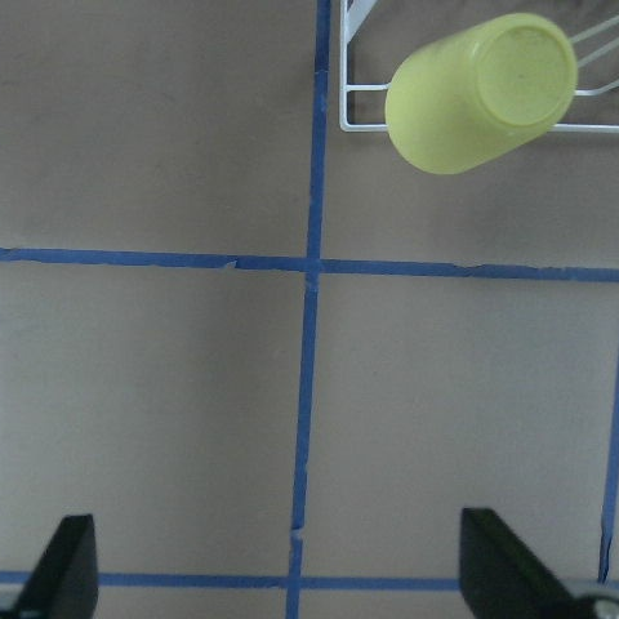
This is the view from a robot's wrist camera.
1. I'm the arm. In my wrist camera, how far is the IKEA cup above or below where I'm pointing? Use millimetres.
Up 144 millimeters.
2. How far ahead along the tool axis is the IKEA cup from the TCP? Use millimetres.
128 millimeters.
3. Determine the left-right offset of the IKEA cup from the fingertips. Use millimetres.
Right 104 millimeters.
